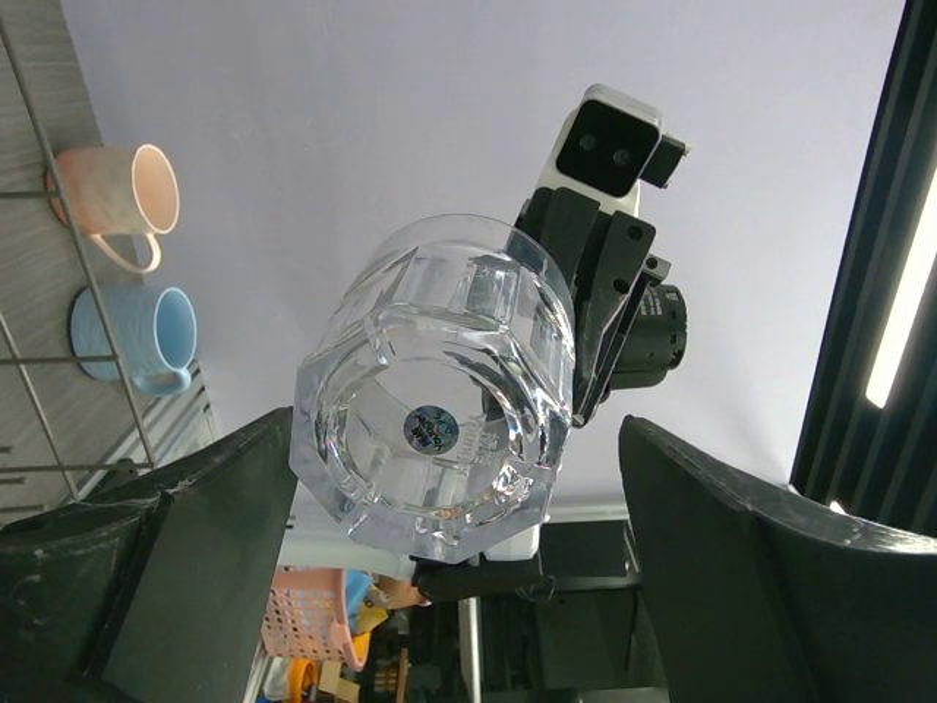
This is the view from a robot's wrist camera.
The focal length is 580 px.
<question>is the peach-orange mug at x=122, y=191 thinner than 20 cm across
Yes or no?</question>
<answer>yes</answer>
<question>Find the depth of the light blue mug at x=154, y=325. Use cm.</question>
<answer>~57.5 cm</answer>
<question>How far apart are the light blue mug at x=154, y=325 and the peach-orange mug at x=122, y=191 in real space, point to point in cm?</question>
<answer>~13.2 cm</answer>
